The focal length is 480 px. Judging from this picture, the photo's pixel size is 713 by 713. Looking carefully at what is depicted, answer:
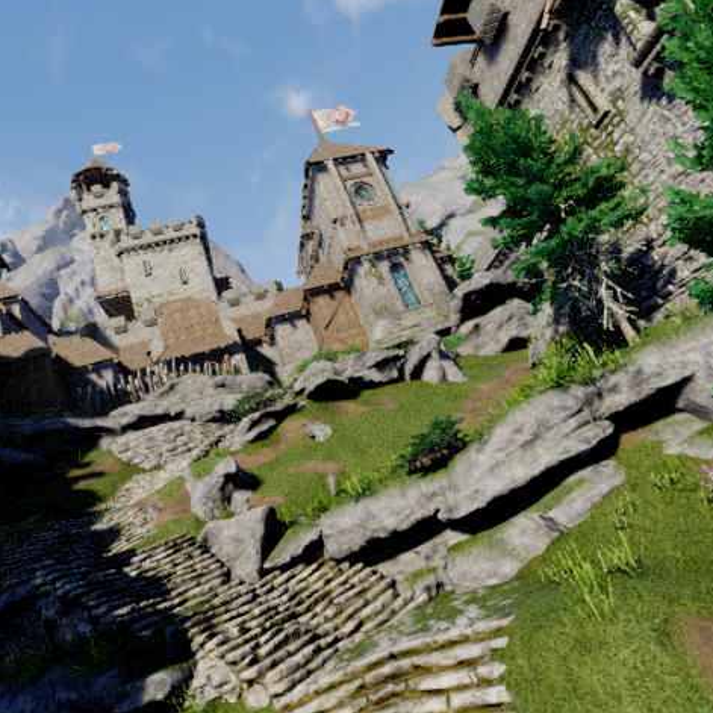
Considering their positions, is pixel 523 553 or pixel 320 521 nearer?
pixel 523 553

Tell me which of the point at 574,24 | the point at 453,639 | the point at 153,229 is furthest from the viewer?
the point at 153,229

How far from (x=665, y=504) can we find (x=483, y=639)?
387 centimetres

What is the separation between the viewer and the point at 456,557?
1029 centimetres

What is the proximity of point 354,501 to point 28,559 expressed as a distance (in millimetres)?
10201

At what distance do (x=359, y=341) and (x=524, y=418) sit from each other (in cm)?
2583

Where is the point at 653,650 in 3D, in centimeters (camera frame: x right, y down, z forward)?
(313, 310, 512)

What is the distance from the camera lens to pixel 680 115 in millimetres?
13765

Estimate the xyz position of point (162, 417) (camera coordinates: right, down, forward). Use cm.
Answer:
(-1045, 326, 2625)

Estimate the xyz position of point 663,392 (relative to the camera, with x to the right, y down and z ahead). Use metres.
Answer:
(6.03, 0.71, 9.46)

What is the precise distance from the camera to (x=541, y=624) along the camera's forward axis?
244 inches

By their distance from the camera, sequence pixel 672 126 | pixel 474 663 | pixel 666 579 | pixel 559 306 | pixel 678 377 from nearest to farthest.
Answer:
pixel 666 579, pixel 474 663, pixel 678 377, pixel 672 126, pixel 559 306

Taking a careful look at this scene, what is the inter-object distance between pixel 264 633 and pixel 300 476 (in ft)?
23.1

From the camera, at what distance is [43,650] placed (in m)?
11.2

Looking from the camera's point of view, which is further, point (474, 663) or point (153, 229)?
point (153, 229)

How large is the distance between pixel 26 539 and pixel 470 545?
47.1 feet

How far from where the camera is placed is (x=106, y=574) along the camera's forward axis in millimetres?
12544

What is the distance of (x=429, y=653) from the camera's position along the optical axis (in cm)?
741

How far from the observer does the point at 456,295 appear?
3001 cm

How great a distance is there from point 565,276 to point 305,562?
10.6m

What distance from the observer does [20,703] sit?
987cm

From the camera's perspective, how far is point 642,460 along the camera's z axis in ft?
30.4

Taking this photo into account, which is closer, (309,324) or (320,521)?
(320,521)
